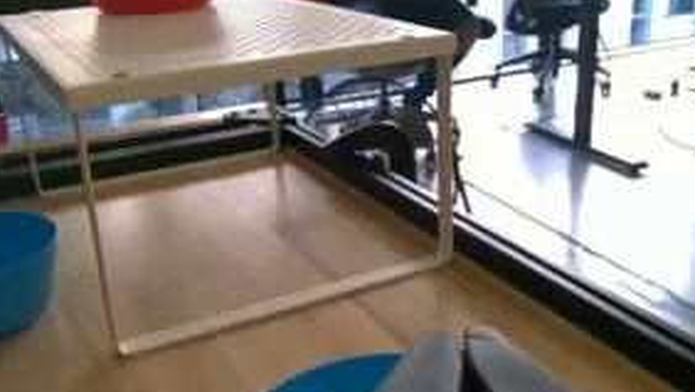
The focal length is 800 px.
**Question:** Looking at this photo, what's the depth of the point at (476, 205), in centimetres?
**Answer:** 273

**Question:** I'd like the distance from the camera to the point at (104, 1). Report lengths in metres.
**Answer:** 0.65

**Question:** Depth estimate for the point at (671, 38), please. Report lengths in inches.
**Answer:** 183

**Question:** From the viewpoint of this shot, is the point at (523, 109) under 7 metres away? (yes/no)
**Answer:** yes

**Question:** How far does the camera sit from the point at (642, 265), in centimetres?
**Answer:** 222

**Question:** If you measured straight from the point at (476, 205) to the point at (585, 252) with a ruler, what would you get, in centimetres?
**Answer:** 50

